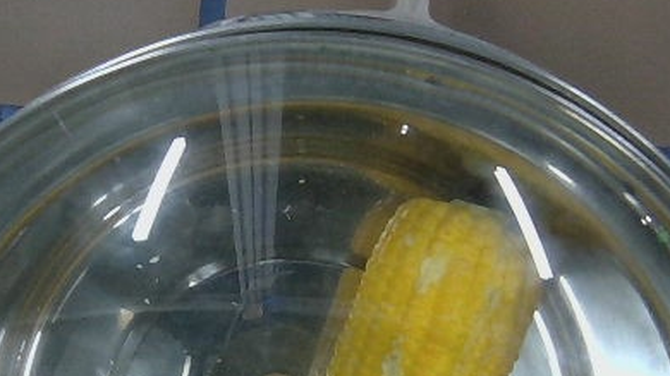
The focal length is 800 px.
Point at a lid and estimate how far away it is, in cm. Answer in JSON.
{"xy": [100, 306], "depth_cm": 25.4}
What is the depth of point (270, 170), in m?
0.237
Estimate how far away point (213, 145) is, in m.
0.220
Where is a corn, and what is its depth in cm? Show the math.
Pixel: (444, 303)
Edge pixels: (350, 305), (509, 370)
Apparent size = sqrt((509 - 350)**2 + (370 - 305)**2) = 172 px
True size ~ 4.9 cm
Depth = focal length * true size / apparent size = 800 * 4.9 / 172 = 22.8 cm
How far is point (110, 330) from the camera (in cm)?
26.1
